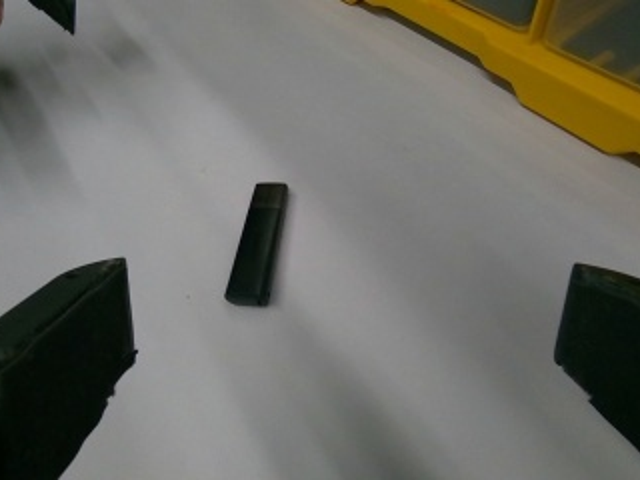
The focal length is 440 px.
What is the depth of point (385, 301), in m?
0.174
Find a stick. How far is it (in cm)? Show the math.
Position in the image: (259, 243)
Opposite edges: (240, 240), (277, 247)
Apparent size = √((277 − 240)² + (247 − 240)²) = 38 px
Physical size ≈ 1.7 cm
Depth = focal length × physical size ÷ apparent size = 440 × 1.7 ÷ 38 = 19.7 cm
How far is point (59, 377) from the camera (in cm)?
6.5
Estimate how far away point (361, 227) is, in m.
0.196
